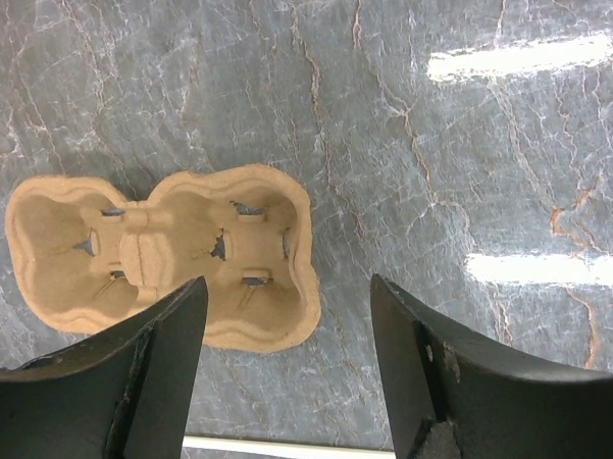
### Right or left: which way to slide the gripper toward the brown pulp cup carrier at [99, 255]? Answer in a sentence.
To line up with the brown pulp cup carrier, the gripper must shift left.

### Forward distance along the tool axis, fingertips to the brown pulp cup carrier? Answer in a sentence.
To be level with the brown pulp cup carrier, the gripper must still advance 9.9 cm.

